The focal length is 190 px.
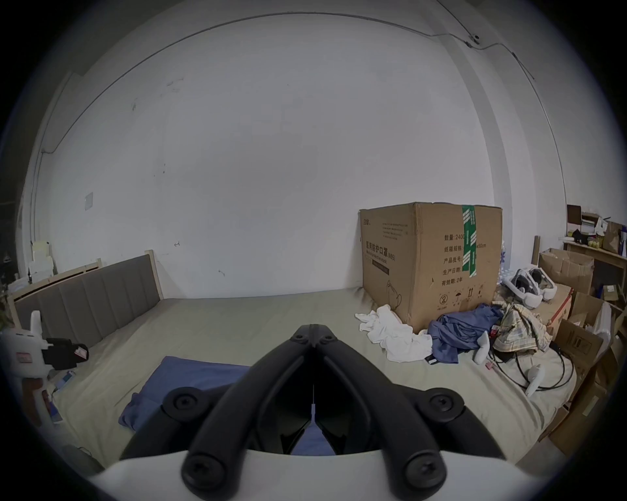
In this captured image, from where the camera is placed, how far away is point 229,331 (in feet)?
2.401

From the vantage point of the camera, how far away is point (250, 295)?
118.4 cm

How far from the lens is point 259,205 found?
3.576 ft

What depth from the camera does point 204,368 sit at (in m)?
0.477

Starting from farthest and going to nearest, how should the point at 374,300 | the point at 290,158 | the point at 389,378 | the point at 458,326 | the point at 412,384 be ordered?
the point at 290,158, the point at 374,300, the point at 458,326, the point at 389,378, the point at 412,384

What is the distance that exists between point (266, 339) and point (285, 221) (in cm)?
69.2

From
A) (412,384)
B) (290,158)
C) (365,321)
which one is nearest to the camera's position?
(412,384)

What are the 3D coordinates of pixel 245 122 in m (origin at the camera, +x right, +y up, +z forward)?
(-0.448, 0.858, 0.989)

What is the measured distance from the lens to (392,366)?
1.536 ft

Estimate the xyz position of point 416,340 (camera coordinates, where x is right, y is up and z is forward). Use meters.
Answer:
(0.349, -0.302, 0.520)

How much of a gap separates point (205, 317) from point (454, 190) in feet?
6.268

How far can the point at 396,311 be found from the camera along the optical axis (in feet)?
2.279

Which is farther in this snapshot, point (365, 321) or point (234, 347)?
point (365, 321)

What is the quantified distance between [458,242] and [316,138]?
982mm

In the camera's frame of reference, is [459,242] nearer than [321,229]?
Yes

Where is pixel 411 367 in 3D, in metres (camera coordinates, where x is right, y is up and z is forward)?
(0.300, -0.357, 0.444)

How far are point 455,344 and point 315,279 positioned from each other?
87.3 centimetres

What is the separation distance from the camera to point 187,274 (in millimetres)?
1127

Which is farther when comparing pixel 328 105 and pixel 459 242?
pixel 328 105

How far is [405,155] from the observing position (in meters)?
1.079

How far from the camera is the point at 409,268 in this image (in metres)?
0.595

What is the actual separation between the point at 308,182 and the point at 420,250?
784 millimetres

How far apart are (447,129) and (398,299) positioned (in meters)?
1.478
